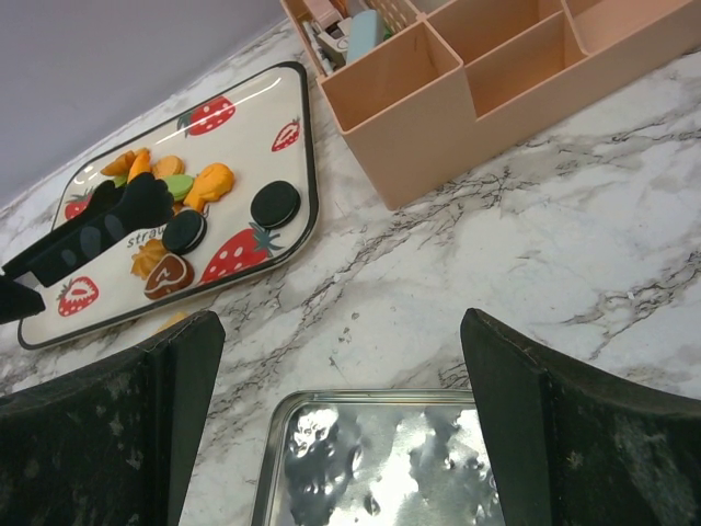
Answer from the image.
Input: To retreat from the black round cookie, should a gripper at the image's centre head left or right in the picture?
Output: right
Input: Because of the black round cookie, which side of the frame is the risky lane, left or right?
Output: left
